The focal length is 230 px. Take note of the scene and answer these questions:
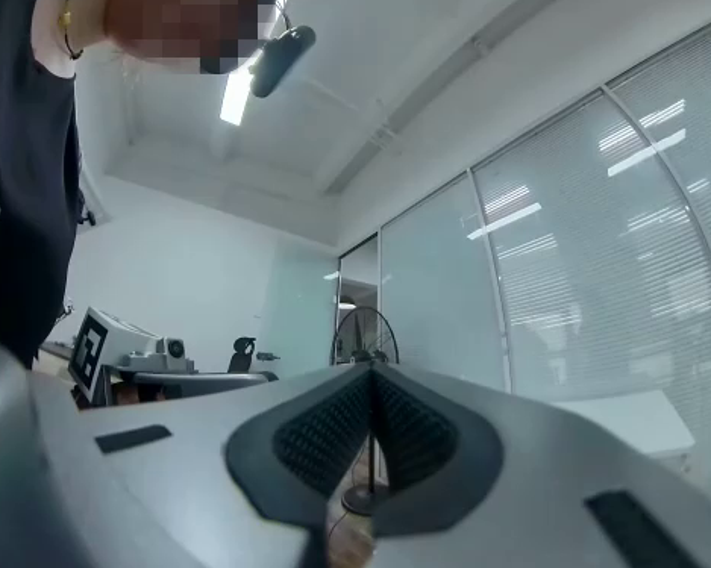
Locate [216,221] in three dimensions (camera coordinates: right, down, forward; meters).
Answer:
(-1.623, -0.681, 2.373)

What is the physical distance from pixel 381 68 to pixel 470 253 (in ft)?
6.159

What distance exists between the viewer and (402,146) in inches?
86.44

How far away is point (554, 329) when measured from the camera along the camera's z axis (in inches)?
35.18

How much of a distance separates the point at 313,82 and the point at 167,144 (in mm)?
2171

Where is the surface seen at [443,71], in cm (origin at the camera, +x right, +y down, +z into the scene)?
(82.7, -200.7, 154.3)

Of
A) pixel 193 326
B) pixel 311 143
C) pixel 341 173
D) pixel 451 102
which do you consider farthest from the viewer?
pixel 341 173

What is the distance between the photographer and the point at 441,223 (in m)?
1.626

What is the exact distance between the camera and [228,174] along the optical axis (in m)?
2.577

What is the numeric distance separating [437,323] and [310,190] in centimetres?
260.9

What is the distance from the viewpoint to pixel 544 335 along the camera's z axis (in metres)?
0.930

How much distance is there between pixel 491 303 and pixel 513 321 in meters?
0.163

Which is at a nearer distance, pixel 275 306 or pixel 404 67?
pixel 404 67

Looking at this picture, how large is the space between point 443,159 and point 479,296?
118.4 centimetres

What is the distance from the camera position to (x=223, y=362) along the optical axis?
2.149 meters

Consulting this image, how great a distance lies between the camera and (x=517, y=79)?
3.453 feet

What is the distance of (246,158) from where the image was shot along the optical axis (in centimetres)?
268.9

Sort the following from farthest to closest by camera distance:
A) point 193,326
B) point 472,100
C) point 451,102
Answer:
point 193,326 > point 451,102 > point 472,100

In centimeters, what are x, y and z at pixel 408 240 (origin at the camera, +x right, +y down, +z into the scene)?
(46.1, -37.9, 192.5)

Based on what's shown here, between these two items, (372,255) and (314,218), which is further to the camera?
(314,218)

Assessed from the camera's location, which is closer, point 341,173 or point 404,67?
point 404,67

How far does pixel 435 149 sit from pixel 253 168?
93.87 inches

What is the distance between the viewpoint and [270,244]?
263.3 cm
